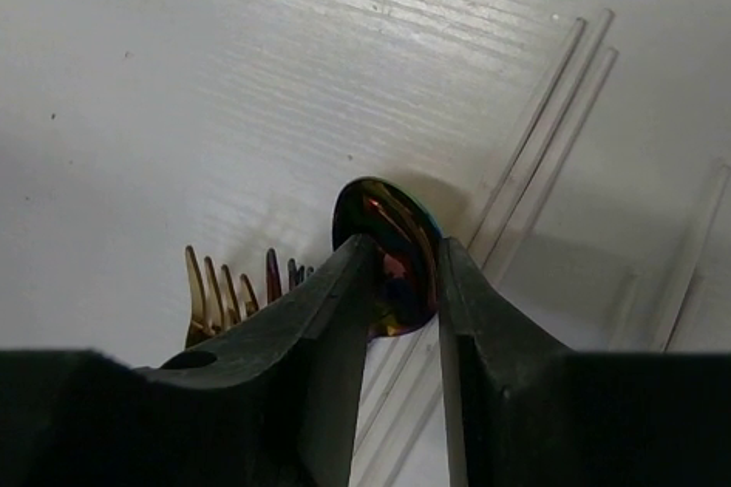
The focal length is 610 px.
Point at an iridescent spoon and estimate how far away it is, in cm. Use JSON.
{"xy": [387, 237], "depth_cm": 16.7}
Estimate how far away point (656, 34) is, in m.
0.154
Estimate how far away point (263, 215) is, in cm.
18.8
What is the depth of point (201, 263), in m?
0.197
